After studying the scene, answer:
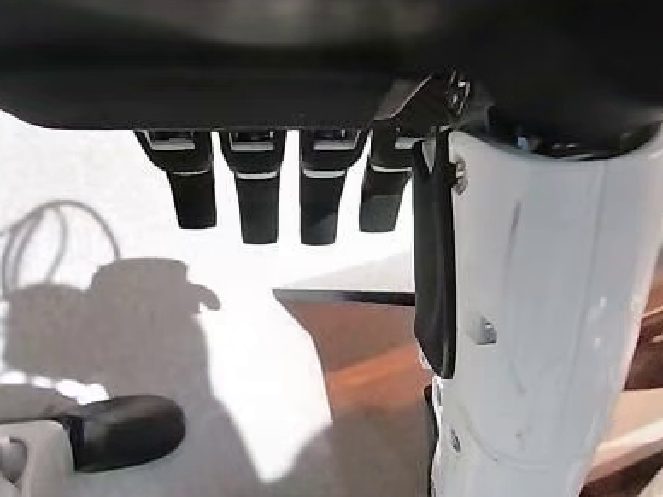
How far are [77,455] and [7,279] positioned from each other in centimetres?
17.9

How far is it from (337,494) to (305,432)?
2.92 inches

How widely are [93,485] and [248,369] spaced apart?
184 mm

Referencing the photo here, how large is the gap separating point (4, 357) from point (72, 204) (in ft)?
0.531

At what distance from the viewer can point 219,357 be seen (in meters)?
0.569

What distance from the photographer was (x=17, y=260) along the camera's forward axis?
0.515 m

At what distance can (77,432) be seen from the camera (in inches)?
18.81

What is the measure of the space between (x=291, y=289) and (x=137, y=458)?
22.4 cm

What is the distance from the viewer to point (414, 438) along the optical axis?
0.626 m

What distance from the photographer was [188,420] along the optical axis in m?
0.544

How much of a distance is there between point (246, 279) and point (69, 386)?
0.677 ft

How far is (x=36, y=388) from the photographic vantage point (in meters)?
0.498

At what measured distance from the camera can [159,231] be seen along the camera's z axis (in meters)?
0.575

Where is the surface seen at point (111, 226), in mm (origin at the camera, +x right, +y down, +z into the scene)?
(-226, -23, 558)

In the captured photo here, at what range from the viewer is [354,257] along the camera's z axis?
2.141 feet

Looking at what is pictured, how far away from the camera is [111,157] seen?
22.58 inches

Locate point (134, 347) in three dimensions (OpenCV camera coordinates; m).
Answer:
(-0.198, 0.099, 0.539)

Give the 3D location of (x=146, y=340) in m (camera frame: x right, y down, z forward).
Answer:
(-0.187, 0.093, 0.544)
